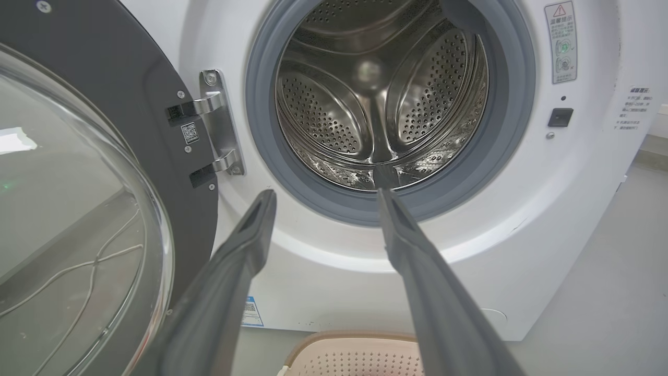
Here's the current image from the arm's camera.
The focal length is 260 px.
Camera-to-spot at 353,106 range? roughly 674mm
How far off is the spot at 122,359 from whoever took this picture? roughly 210mm
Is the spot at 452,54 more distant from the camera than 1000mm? no
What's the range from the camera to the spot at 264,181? roughly 384mm
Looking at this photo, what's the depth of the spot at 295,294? roughly 487mm
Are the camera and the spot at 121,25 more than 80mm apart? yes
